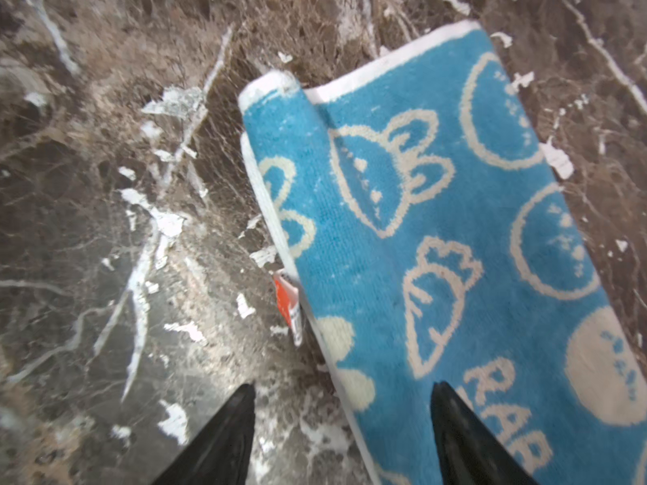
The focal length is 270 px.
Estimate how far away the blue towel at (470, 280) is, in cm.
12.5
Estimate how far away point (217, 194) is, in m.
0.130
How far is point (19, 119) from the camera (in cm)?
12.2
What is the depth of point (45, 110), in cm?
12.3
